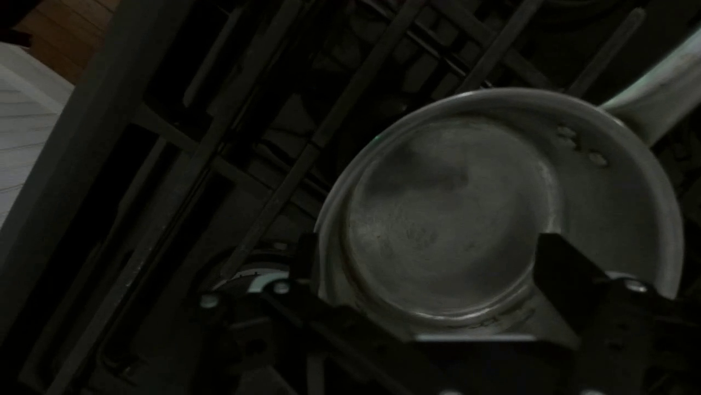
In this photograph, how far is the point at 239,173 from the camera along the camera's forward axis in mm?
239

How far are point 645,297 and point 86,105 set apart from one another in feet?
0.884

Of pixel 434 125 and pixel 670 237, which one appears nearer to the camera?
pixel 670 237

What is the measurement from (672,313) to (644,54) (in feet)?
0.779

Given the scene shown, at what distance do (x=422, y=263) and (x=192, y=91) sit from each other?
18.4 centimetres

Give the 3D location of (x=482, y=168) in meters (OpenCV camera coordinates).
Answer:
(0.073, -0.018, 0.227)

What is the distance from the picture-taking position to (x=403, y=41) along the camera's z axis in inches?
10.21

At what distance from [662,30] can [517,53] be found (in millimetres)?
135

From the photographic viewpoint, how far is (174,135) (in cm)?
23.2

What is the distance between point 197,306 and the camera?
104 millimetres

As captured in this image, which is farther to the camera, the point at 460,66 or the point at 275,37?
the point at 460,66

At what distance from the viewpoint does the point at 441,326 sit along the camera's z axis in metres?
0.249

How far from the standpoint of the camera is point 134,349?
13.37 inches

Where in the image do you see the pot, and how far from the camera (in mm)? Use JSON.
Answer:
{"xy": [454, 213], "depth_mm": 236}

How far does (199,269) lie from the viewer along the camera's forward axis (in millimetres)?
321

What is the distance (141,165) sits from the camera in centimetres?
27.1

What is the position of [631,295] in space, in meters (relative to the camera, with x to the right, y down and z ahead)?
(0.076, 0.026, 0.110)
